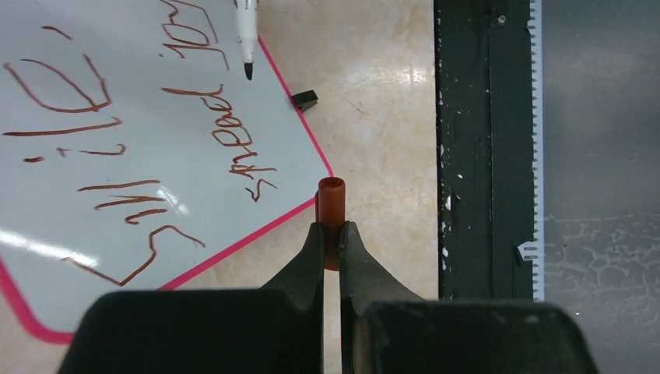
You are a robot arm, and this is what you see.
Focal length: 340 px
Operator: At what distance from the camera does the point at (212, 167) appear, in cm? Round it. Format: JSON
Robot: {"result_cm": 28}
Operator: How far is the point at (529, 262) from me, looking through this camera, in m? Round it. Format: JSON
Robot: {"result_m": 0.42}
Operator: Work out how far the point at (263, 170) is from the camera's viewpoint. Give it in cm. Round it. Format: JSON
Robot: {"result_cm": 32}
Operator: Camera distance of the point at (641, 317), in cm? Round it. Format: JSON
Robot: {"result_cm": 42}
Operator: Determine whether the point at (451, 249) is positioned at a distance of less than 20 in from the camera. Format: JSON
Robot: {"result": true}
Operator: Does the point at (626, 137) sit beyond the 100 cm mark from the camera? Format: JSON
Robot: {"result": false}
